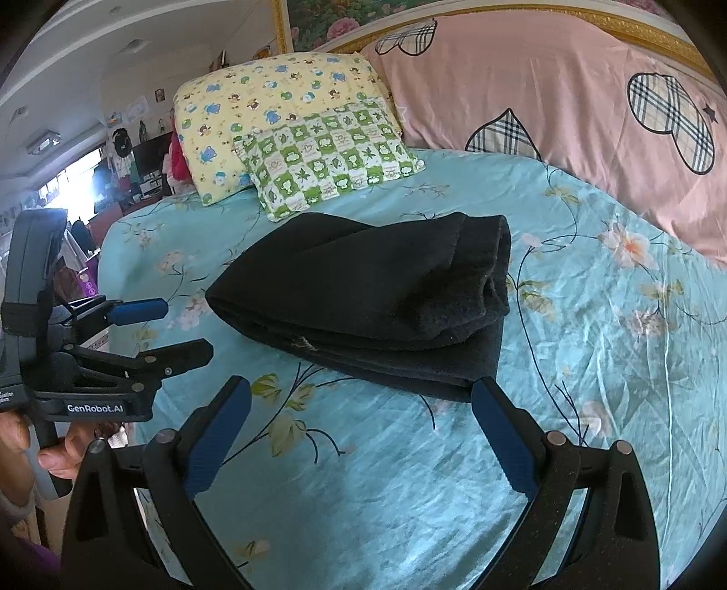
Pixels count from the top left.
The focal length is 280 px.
Looking at this photo, what's the depth of the point at x=344, y=255? Roughly 0.20 meters.
Camera-to-point at x=580, y=365 range? 0.17 meters from the camera.
Depth reading at the point at x=381, y=208? 0.42 meters.
Quick check: how far is the point at x=396, y=419 from the point at x=381, y=208? Estimated: 0.33 meters.
Depth comparison between the point at x=128, y=217 and the point at x=396, y=419: which is farther? The point at x=128, y=217 is the farther one.
Of the two, the point at x=370, y=393 and the point at x=333, y=537, which one is farther back? The point at x=370, y=393 lies farther out.
What is the direct line distance between the point at x=128, y=217 and the point at x=333, y=537? About 0.67 meters, straight-line.
